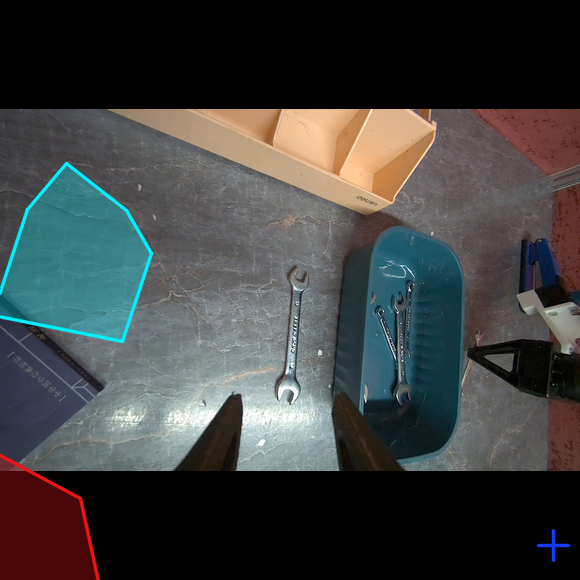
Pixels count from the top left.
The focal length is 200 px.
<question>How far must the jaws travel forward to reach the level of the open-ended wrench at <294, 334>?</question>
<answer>roughly 0.134 m</answer>
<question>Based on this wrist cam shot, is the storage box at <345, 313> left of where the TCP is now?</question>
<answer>no</answer>
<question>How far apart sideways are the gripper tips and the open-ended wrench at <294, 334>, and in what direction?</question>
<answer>right 0.009 m</answer>
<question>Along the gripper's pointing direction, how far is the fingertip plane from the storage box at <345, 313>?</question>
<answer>roughly 0.151 m</answer>
